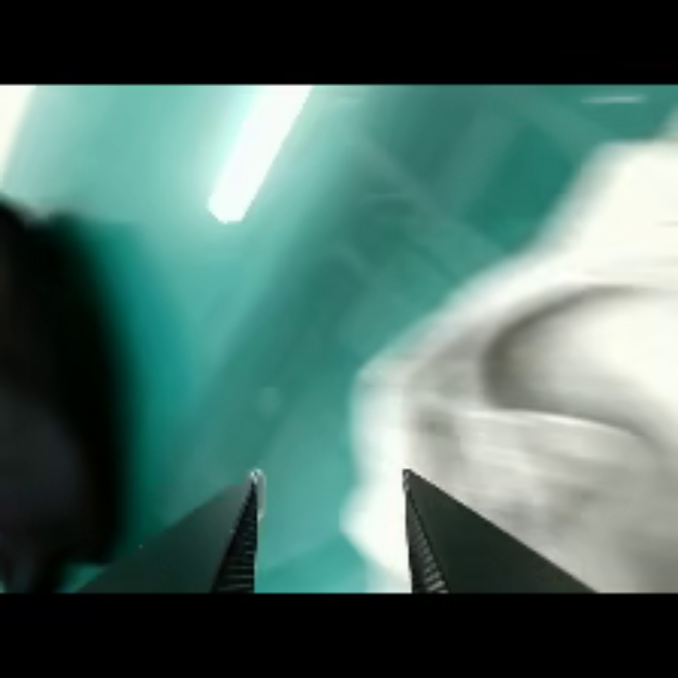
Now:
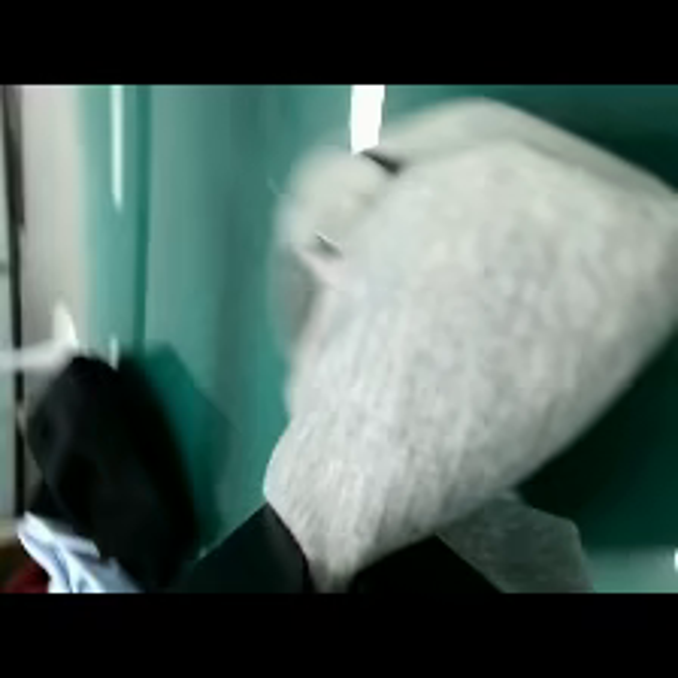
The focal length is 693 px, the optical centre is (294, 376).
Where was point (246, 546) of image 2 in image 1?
on the gripper
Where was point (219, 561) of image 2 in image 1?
on the gripper
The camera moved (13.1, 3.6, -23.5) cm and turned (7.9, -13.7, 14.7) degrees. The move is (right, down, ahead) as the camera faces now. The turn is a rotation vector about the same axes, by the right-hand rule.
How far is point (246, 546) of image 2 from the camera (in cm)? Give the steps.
Match in image 1: it moves with the camera, so can't triangulate
Depth by eye ≈ 12.3 cm
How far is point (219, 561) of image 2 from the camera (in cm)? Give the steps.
Match in image 1: it moves with the camera, so can't triangulate
Depth by eye ≈ 11.9 cm
